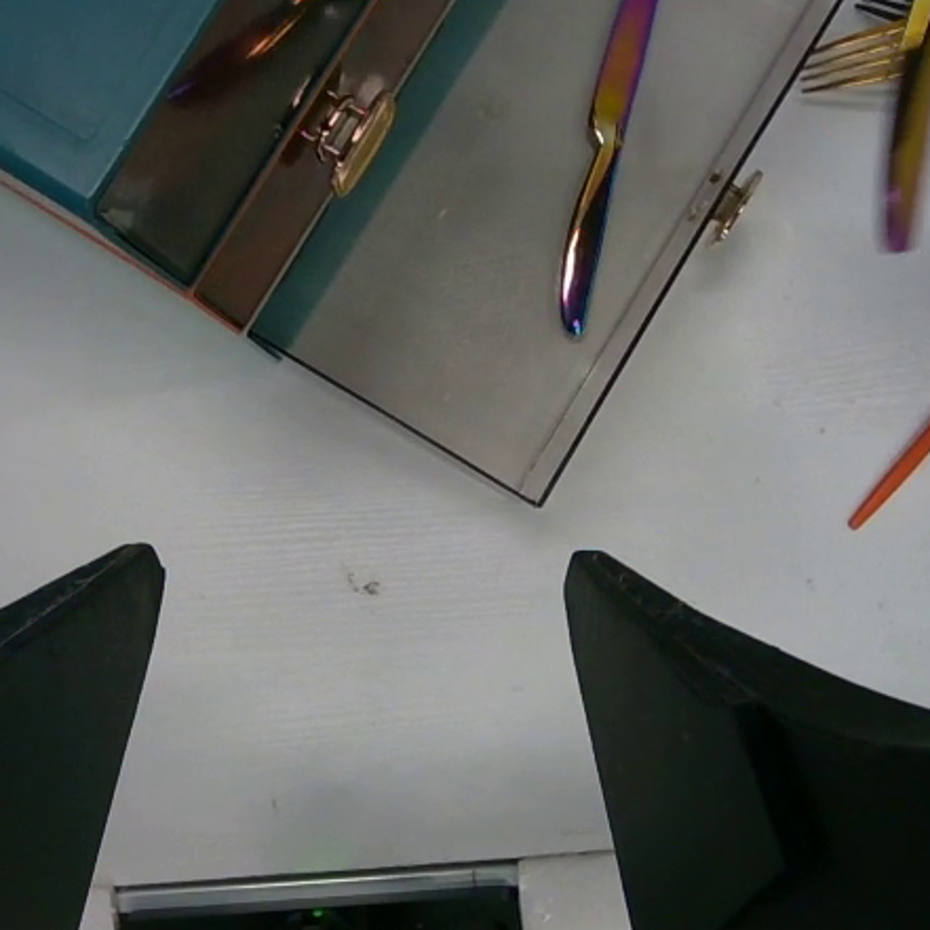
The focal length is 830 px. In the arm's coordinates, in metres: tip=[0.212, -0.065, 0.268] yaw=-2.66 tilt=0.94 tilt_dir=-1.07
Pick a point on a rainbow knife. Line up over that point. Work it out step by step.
Rainbow knife: pixel (623, 66)
Going straight down, the gripper lands at: (398, 537)
Gap right in the picture ≈ 0.111 m
Gap up in the picture ≈ 0.232 m
Picture right, in the arm's axes = (cos(yaw), sin(yaw)) = (cos(-2.66), sin(-2.66)) = (-0.886, -0.463)
Picture up, in the arm's axes = (-sin(yaw), cos(yaw)) = (0.463, -0.886)
Move = gap right × picture right + gap up × picture up = 0.111 × (-0.886, -0.463) + 0.232 × (0.463, -0.886) = (0.009, -0.257) m
New position = tip + move = (0.212, -0.065) + (0.009, -0.257) = (0.221, -0.322) m
Distance to move = √(0.009² + (-0.257)²) = 0.257 m
Already lined up (within 0.02 m)? 0.257 ≥ 0.02, so no
